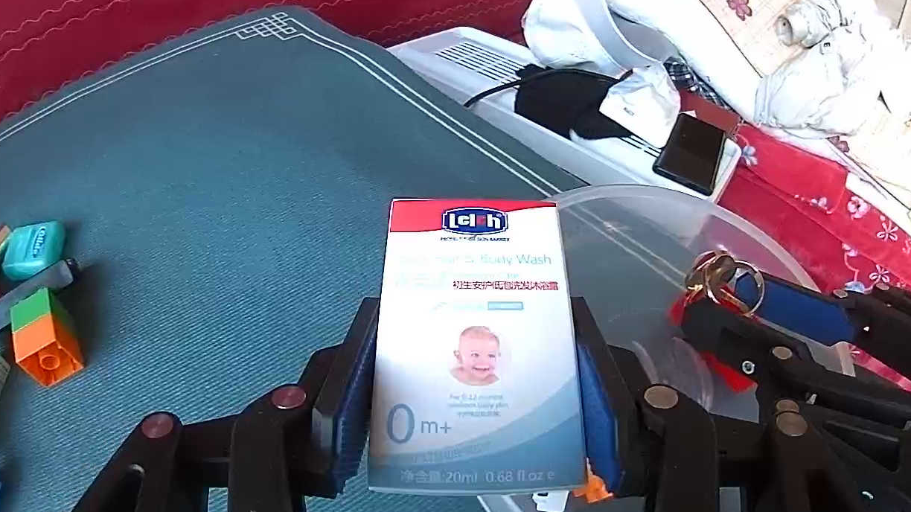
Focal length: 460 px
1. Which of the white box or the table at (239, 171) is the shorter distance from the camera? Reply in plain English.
The closer one is the white box.
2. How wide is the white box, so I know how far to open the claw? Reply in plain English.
Looks like 4.4cm.
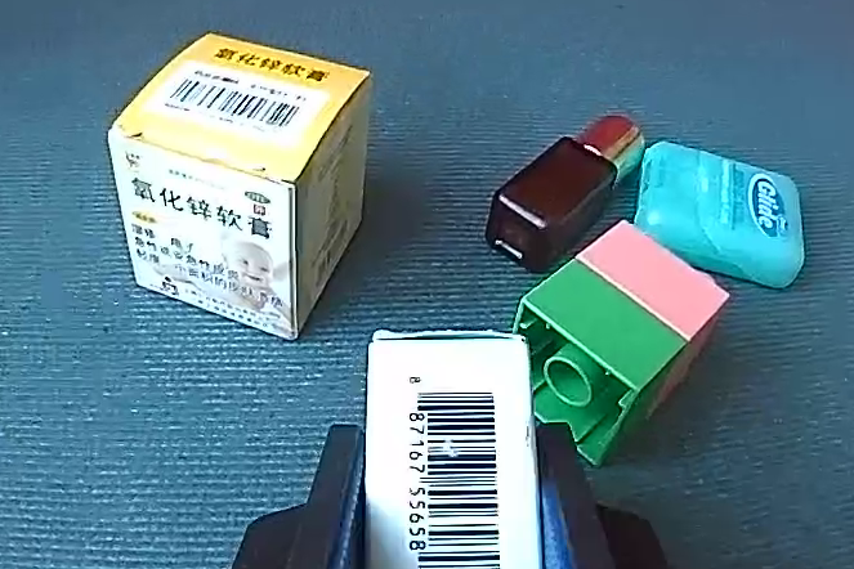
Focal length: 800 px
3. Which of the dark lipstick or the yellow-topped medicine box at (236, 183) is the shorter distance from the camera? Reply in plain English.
The closer one is the yellow-topped medicine box.
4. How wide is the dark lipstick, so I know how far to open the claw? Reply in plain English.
Looks like 2.4cm.
